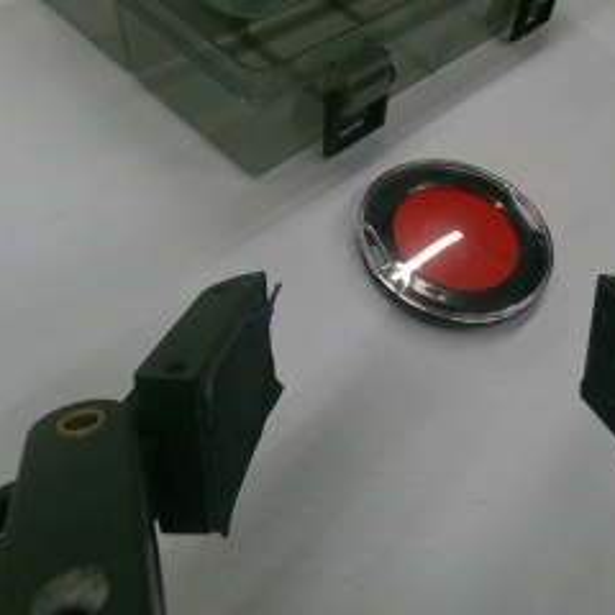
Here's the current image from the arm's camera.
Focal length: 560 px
**Question:** If the picture were mirrored top-to-bottom, would the latch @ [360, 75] then sit nearer the bottom edge than the red disc?
1. no 2. yes
**Answer:** 2.

**Question:** After rotating the frame by 180°, which direction from the latch, right or left, would you look to find the red disc?
1. left 2. right
**Answer:** 1.

**Question:** If the red disc must end up exactly halfway across the photo, which way does it travel, left or right?
1. left 2. right
**Answer:** 1.

